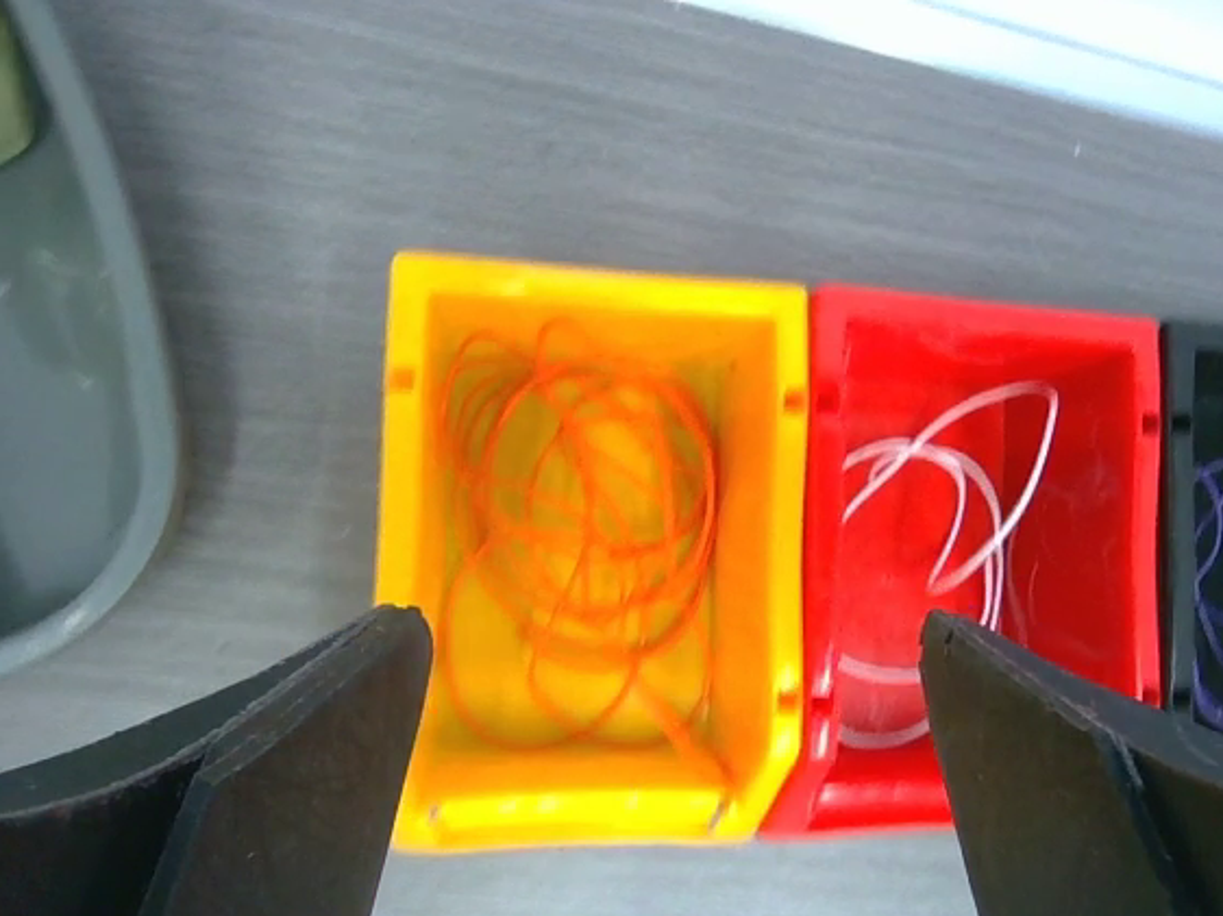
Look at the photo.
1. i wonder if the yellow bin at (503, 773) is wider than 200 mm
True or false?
false
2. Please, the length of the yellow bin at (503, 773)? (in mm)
177 mm
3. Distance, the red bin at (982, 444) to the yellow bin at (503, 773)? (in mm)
220 mm
